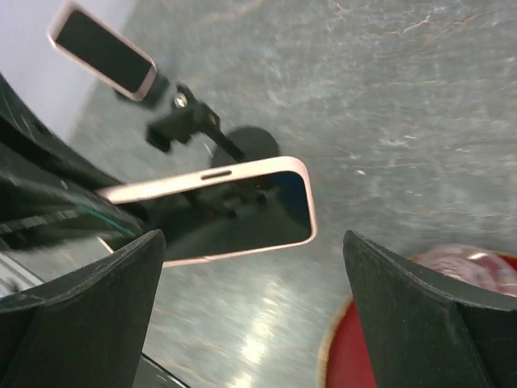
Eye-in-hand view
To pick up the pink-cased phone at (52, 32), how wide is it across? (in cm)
I'd estimate 8 centimeters.
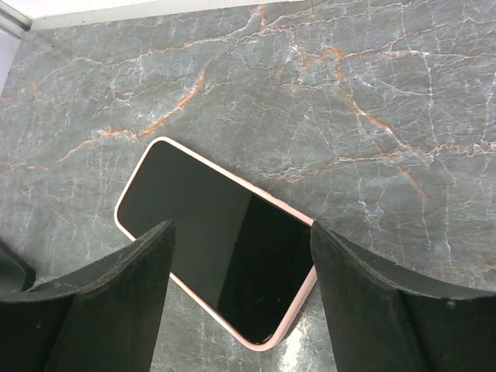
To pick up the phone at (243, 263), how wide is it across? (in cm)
I'd estimate 8 centimeters.
